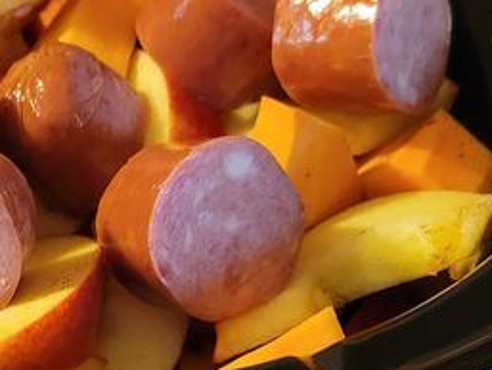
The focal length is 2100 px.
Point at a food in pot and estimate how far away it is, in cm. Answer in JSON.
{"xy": [89, 123], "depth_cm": 51.3}
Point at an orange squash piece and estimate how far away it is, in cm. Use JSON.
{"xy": [433, 161], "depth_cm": 53.0}
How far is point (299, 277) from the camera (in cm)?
50.7
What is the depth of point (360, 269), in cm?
50.8
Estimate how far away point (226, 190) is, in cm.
48.7
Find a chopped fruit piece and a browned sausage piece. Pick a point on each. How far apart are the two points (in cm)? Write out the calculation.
Chopped fruit piece: at (33, 319), depth ≈ 47.6 cm
Browned sausage piece: at (203, 225), depth ≈ 48.5 cm
Offset in the image plane ≈ 4.5 cm
Depth offset = 48.5 − 47.6 = 0.9 cm
Straight-line distance = √(offset in the image plane² + depth offset²) = √(4.5² + 0.9²) = 4.6 cm
